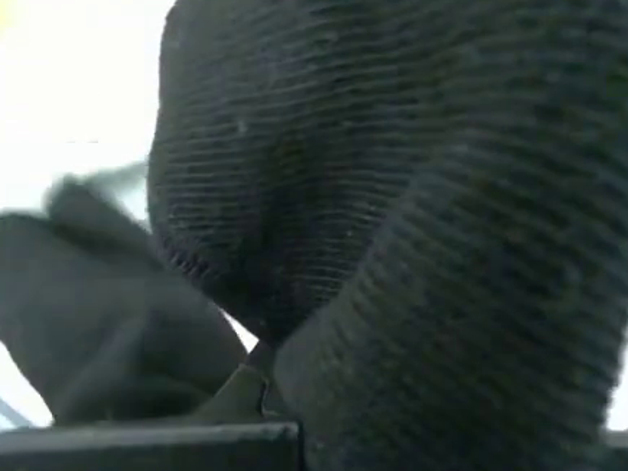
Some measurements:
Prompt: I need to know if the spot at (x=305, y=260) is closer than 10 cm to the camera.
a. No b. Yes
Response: b. Yes

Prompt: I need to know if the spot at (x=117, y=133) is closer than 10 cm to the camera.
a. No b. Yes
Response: a. No

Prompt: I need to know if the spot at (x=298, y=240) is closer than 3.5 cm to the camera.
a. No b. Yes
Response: a. No

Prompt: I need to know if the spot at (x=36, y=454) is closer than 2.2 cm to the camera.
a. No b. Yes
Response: a. No

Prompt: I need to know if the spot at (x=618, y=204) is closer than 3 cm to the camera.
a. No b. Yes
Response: a. No

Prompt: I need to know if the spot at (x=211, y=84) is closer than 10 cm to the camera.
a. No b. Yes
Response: b. Yes

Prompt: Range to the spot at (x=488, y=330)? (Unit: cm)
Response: 5 cm

